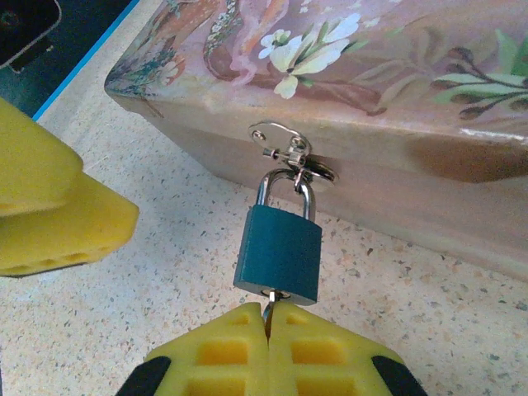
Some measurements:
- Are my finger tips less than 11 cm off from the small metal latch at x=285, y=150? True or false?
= true
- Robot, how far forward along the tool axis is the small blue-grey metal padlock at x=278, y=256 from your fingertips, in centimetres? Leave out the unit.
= 0.7
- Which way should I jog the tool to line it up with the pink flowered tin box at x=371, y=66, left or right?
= right
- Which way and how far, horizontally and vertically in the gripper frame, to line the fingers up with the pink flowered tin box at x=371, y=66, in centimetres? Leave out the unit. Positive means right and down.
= 2.5, -6.7
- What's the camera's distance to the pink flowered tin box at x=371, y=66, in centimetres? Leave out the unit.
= 8.0
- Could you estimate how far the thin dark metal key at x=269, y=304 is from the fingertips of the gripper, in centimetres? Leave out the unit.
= 0.7
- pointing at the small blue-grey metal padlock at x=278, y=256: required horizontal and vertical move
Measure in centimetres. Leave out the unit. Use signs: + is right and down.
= 0.2, -1.8
